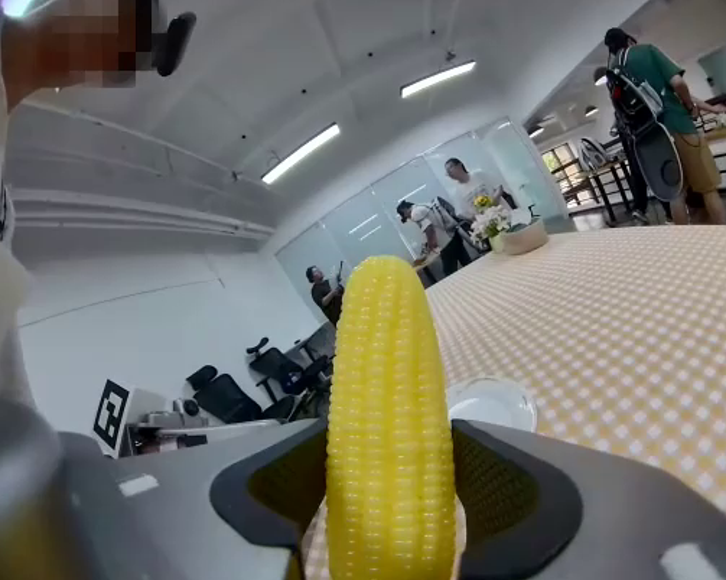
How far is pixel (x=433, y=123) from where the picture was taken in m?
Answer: 3.30 m
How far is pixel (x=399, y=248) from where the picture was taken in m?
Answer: 3.67 m
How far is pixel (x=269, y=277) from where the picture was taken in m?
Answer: 3.82 m
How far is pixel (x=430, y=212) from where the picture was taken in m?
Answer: 2.40 m
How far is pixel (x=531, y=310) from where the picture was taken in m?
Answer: 0.32 m
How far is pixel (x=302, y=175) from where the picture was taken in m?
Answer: 3.78 m
